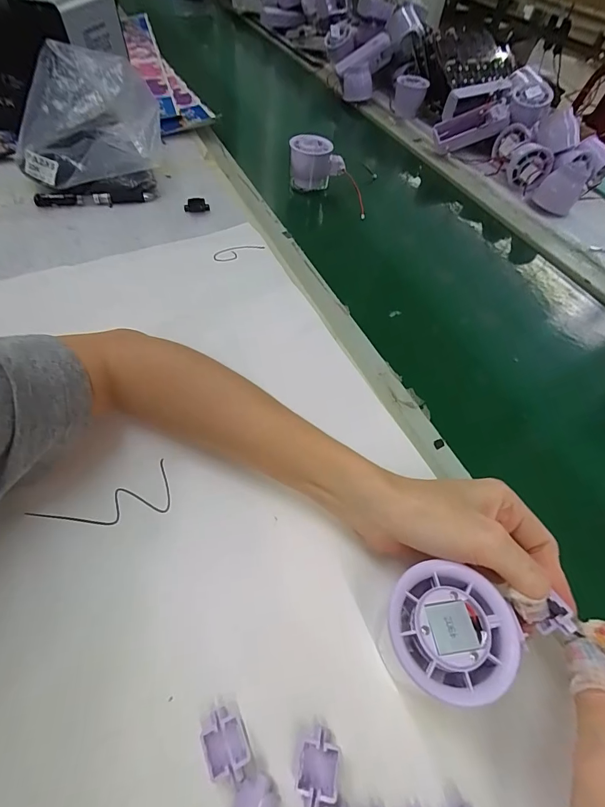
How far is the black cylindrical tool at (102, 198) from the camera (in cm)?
46.0
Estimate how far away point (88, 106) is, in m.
0.394
